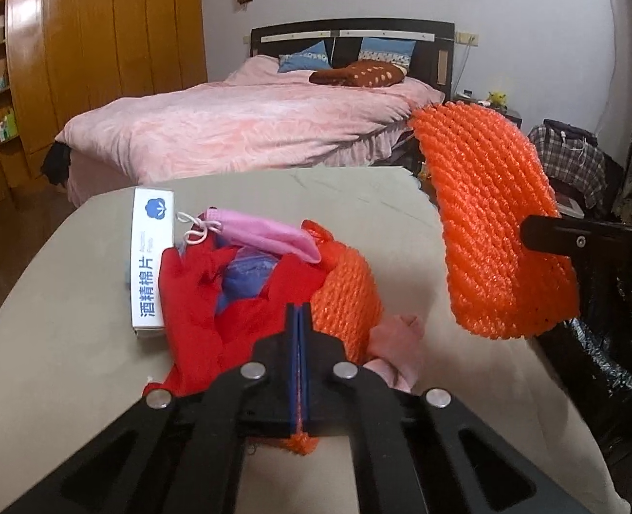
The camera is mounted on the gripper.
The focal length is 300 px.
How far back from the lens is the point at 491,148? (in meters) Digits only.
0.145

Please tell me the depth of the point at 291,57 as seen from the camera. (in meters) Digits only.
2.041

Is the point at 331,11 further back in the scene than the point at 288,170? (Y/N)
Y

